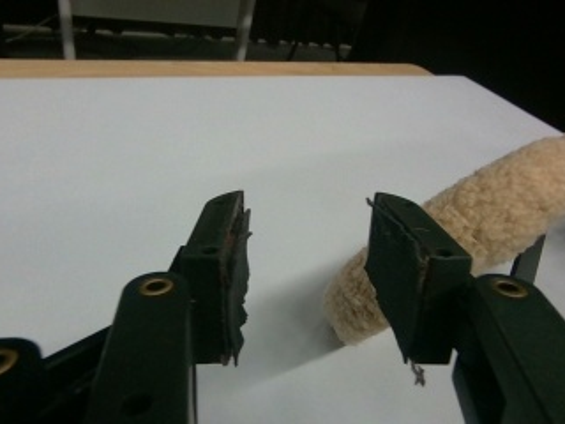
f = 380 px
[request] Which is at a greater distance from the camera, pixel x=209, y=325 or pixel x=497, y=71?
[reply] Of pixel x=209, y=325 and pixel x=497, y=71, the one farther from the camera is pixel x=497, y=71.
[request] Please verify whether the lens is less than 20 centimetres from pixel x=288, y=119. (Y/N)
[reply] N
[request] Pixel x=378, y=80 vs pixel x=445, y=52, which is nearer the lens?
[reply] Checking pixel x=378, y=80 against pixel x=445, y=52, the one with less depth is pixel x=378, y=80.
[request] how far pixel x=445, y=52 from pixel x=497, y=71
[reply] Straight-line distance, pixel x=445, y=52 to pixel x=497, y=71: 19.2 centimetres.
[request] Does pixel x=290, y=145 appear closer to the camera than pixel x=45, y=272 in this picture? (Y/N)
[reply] N
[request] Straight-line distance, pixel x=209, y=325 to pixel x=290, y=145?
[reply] The estimated distance from pixel x=290, y=145 to pixel x=209, y=325 is 28.5 centimetres.
